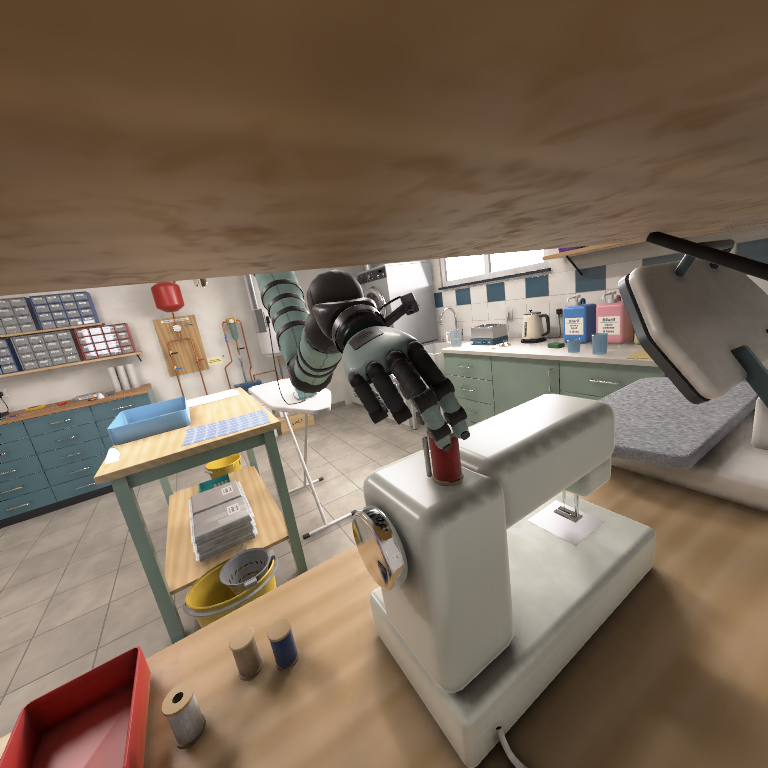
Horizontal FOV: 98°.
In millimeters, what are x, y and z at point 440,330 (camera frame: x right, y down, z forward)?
(626, -593, 3680)

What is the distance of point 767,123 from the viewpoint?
11.5 cm

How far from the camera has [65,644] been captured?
1.60m

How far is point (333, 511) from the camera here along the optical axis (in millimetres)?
2334

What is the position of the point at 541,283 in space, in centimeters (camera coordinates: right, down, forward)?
(121.4, -77.5, 256.1)

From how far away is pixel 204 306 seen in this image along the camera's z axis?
3782 millimetres

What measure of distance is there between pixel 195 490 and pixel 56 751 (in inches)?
90.59

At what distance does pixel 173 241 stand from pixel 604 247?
7.851ft

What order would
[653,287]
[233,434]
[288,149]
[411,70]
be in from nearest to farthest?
[411,70] < [288,149] < [653,287] < [233,434]

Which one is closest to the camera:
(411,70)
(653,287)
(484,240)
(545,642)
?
(411,70)

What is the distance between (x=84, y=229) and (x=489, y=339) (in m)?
2.73

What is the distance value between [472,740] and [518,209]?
0.45 meters

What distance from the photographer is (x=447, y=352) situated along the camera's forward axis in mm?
2800

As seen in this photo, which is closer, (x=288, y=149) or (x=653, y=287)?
(x=288, y=149)

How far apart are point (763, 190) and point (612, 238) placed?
0.22 m

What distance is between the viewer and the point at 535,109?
81 millimetres

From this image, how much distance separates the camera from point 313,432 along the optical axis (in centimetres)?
395.7

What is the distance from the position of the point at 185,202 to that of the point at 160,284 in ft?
13.20

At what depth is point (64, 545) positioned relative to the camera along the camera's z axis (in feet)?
7.96

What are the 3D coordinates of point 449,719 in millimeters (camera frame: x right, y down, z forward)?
(65, 330, 327)

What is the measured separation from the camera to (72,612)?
179.1 centimetres

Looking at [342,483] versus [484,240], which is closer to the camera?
[484,240]

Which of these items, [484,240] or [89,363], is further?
[89,363]
